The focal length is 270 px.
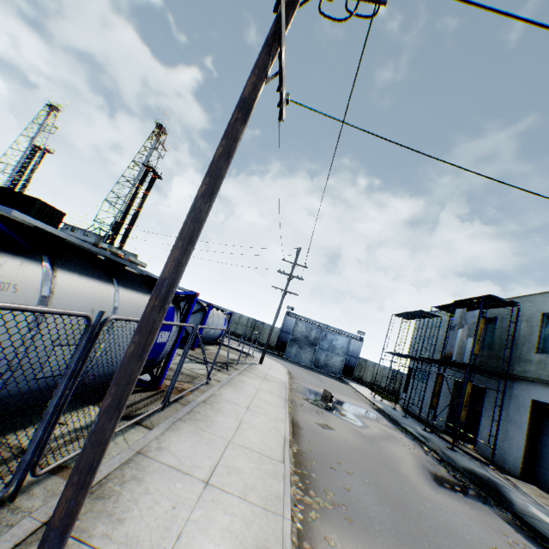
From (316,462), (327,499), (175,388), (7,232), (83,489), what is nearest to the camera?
(83,489)

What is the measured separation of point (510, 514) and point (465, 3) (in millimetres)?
13227

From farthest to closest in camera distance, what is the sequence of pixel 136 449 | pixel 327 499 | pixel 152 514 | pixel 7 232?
pixel 327 499 → pixel 136 449 → pixel 152 514 → pixel 7 232

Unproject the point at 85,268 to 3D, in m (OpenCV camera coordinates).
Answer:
(-3.06, -0.09, 4.44)

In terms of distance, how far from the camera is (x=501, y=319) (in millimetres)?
18375

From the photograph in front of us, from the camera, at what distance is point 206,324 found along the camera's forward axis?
17469mm

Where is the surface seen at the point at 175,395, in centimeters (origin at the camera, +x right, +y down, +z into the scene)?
(-290, 355, 803)

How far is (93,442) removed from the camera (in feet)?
8.25

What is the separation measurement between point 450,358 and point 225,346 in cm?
1701

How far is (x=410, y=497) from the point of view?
739 centimetres

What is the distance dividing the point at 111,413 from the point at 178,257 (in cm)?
160

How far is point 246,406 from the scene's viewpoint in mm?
9500

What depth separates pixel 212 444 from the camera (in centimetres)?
593

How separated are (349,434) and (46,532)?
1128 centimetres

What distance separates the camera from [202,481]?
457 cm

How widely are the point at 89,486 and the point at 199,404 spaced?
5.85m

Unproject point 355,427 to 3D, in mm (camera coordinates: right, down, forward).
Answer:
(3830, 7234, 12969)

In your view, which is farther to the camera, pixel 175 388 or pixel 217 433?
pixel 175 388

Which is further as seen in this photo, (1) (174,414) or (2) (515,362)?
(2) (515,362)

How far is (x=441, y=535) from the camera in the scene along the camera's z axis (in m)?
6.03

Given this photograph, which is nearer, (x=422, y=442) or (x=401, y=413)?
(x=422, y=442)

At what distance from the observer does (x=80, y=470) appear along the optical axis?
247 centimetres

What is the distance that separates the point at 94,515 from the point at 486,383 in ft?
72.9
